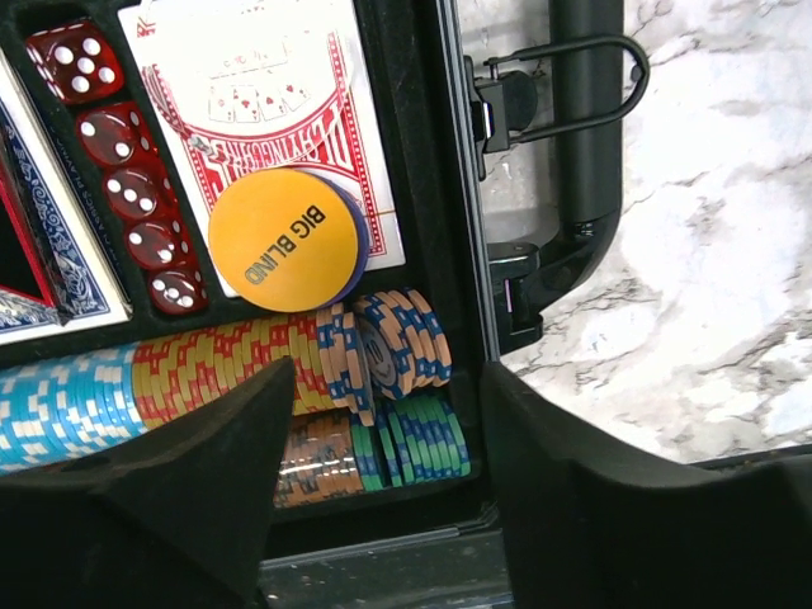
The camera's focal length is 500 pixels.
- need width of the yellow button @ (283, 234)
(in cm) Format: JSON
- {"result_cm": 4.7}
- How far is the yellow button @ (283, 234) from me, looking through this camera in cm? Format: JSON
- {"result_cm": 15.8}
